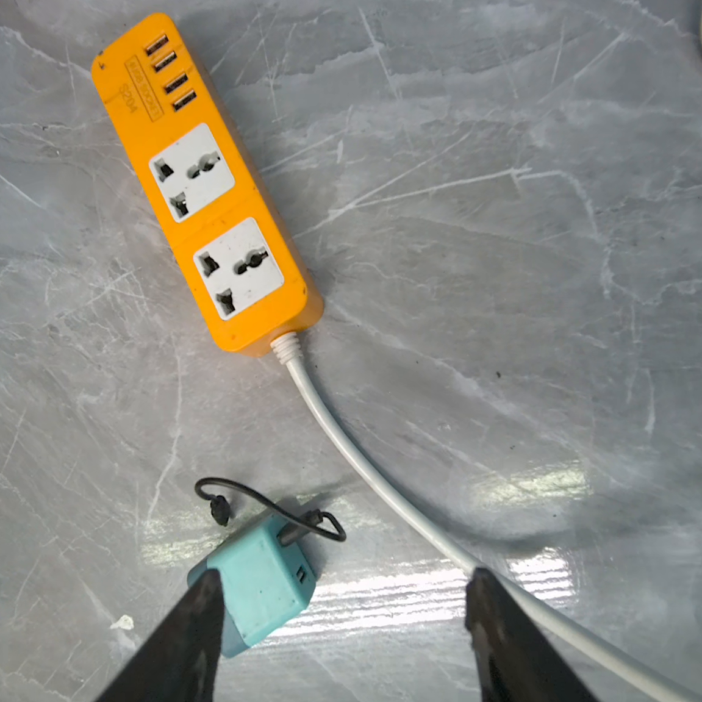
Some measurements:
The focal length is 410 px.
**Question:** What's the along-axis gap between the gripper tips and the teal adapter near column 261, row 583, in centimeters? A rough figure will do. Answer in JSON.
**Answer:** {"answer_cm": 6}

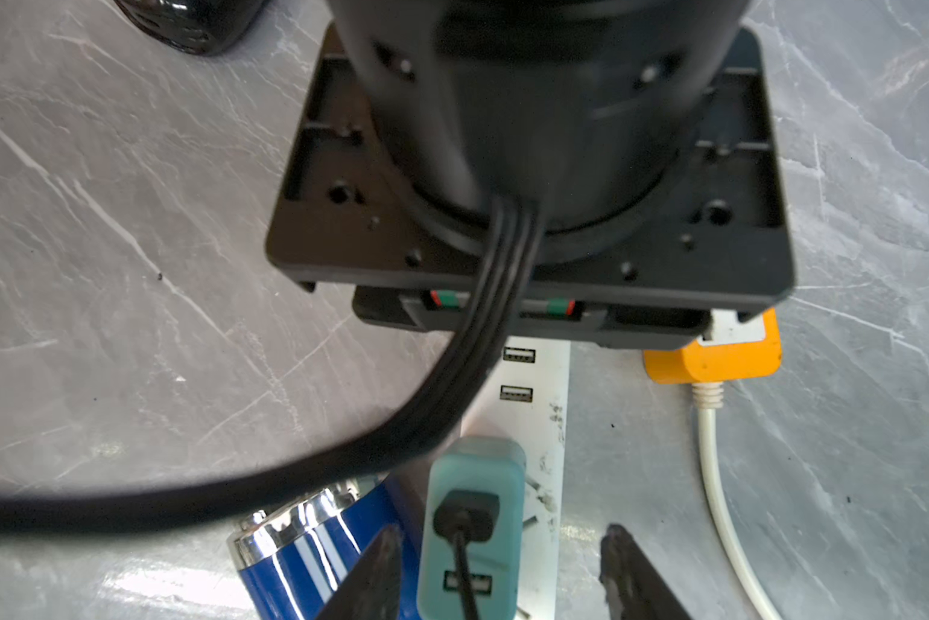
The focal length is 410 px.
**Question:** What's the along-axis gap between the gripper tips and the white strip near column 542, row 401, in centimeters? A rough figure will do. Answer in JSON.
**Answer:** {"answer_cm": 7}

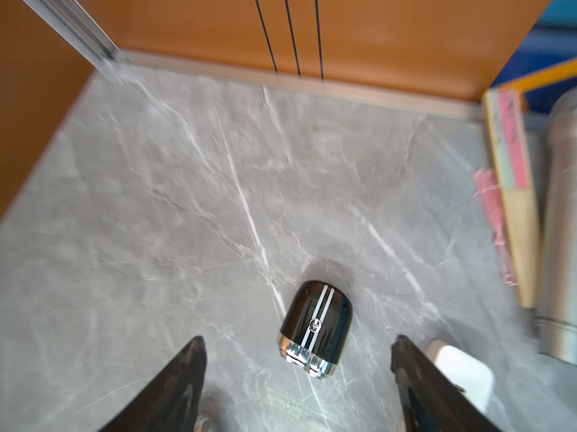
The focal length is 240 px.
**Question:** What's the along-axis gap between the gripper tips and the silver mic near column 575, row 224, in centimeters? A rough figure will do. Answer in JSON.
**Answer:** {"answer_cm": 11}

